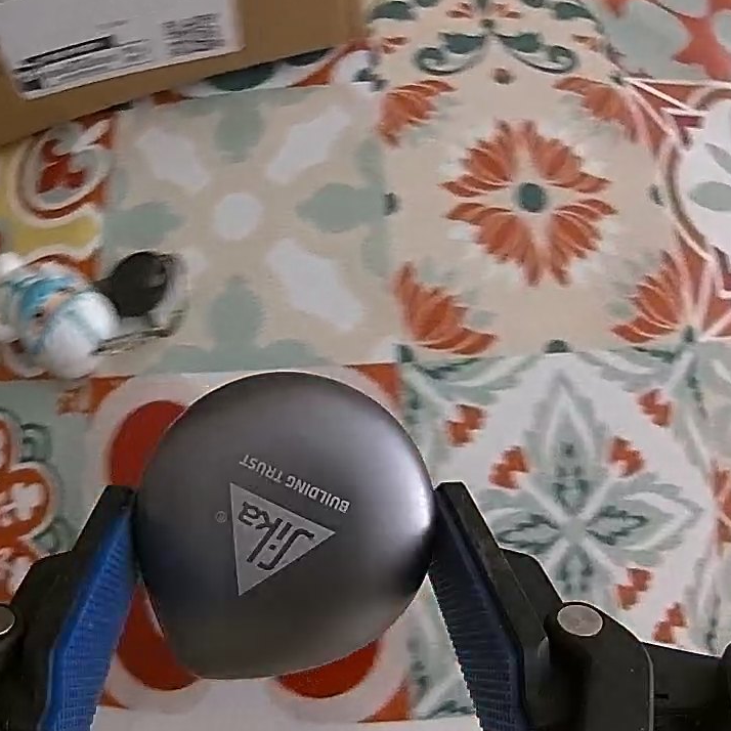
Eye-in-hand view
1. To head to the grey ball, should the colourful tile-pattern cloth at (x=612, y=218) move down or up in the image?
down
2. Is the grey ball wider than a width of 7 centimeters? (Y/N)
N
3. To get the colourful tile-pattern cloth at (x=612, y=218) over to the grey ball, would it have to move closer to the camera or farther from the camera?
closer
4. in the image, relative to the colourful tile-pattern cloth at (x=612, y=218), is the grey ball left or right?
left
